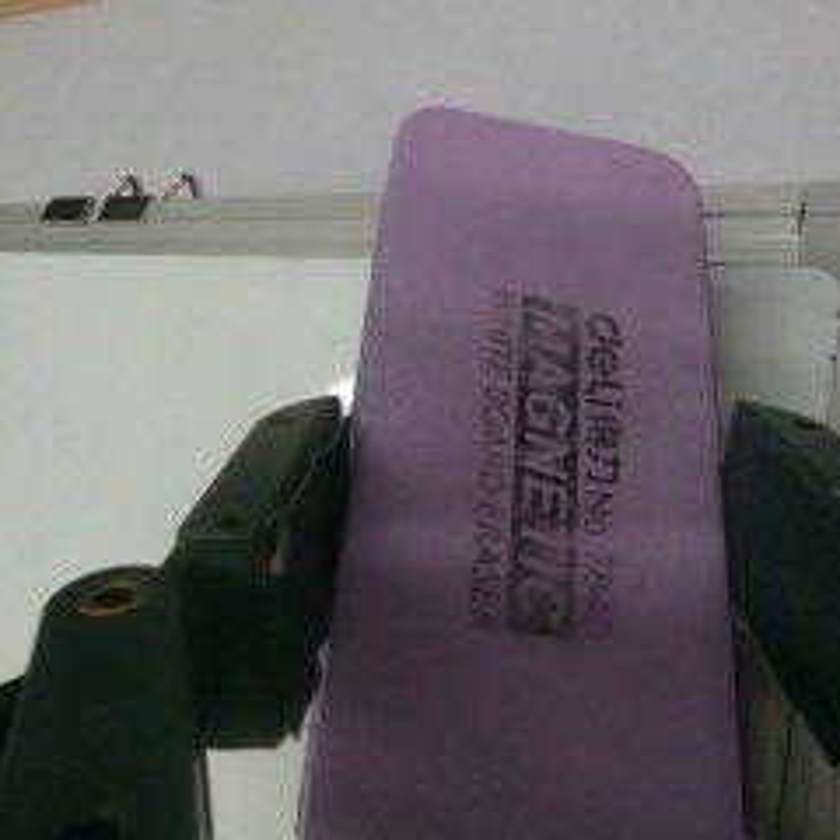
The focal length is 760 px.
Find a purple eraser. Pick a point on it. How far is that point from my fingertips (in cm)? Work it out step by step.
Where the fingertips would meet: pixel (517, 463), depth ≈ 11.2 cm
Purple eraser: pixel (526, 715), depth ≈ 8.2 cm
Forward = object depth − fingertip depth = 8.2 − 11.2 = -3.0 cm
Right of the fingertips ≈ -0.1 cm
Down from the fingertips ≈ 2.5 cm
Distance = √(forward² + right² + down²) = √((-3.0)² + (-0.1)² + 2.5²) = 3.9 cm
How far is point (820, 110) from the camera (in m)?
0.159
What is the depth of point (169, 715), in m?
0.052
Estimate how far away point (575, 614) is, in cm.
8.7
